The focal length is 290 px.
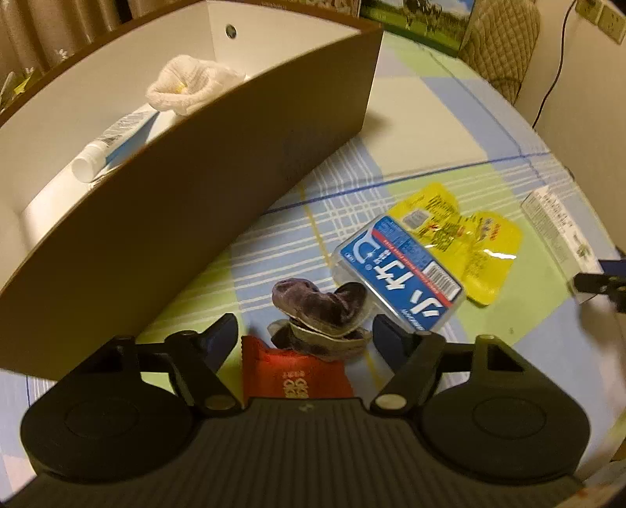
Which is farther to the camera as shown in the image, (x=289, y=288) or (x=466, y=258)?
(x=466, y=258)

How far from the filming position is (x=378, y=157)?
26.3cm

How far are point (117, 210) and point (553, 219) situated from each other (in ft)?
1.108

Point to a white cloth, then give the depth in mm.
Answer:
(188, 84), 225 mm

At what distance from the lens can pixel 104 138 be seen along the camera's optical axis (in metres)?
0.211

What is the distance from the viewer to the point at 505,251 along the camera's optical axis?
18.3cm

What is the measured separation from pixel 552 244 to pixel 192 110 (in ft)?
1.232

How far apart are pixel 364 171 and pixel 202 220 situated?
0.154 meters

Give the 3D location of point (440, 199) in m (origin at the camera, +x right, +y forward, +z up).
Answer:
(0.121, 0.240, 0.044)

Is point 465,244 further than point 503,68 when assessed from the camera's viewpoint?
No

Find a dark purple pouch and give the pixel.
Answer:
(319, 303)

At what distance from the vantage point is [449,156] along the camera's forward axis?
0.271 metres

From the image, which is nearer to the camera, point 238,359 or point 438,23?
point 238,359

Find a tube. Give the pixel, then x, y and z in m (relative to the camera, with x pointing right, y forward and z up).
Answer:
(114,147), at (-0.179, 0.216, 0.094)

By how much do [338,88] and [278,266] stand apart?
0.139 m

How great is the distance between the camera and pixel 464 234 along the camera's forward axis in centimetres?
20.1

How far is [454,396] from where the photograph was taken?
0.187ft

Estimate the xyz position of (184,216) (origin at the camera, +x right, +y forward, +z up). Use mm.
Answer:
(-67, 150, 17)

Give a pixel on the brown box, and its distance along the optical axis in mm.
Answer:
(196, 188), 143 mm

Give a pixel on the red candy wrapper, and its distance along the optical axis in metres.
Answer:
(294, 377), 0.151 metres

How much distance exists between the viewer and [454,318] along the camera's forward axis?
191 mm

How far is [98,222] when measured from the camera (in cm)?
10.0
